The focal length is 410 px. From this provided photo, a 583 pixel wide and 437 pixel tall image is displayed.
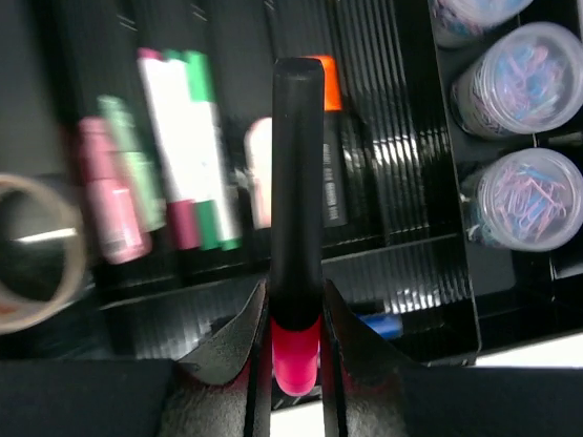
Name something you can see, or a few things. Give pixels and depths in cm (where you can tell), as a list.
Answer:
- orange highlighter [328,166]
- black compartment tray [398,276]: 27.7 cm
- pink highlighter [297,182]: 10.7 cm
- tape roll [14,250]: 26.2 cm

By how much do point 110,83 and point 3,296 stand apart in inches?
5.78

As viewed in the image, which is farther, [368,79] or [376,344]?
[368,79]

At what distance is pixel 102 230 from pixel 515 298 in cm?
27.8

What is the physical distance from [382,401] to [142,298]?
0.238 metres

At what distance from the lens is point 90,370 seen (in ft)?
0.114

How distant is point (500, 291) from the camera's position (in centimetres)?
28.7

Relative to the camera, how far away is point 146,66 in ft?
0.812

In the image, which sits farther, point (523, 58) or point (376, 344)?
point (523, 58)

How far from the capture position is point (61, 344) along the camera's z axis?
0.870 ft

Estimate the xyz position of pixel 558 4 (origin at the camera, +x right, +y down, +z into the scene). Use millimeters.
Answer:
(158, -127, 242)

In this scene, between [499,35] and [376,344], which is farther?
[499,35]

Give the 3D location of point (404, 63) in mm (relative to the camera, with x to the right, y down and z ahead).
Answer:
(74, -101, 270)

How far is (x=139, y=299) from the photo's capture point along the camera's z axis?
0.262m

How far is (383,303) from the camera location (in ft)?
0.909

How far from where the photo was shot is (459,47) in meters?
0.278

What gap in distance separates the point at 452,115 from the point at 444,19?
0.063m

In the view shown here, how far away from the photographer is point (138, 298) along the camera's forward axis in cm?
26.2
